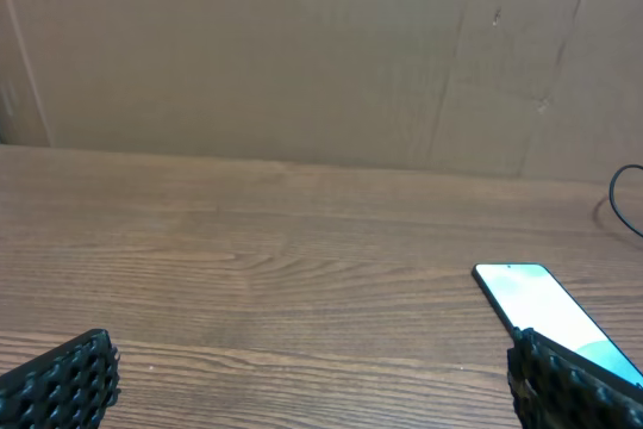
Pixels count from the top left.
How far ahead along the tool axis is the phone from the TCP? -> ~206 millimetres.
How far do the fingertips need to slide left or right to match up with the phone? -> Right by 208 millimetres.
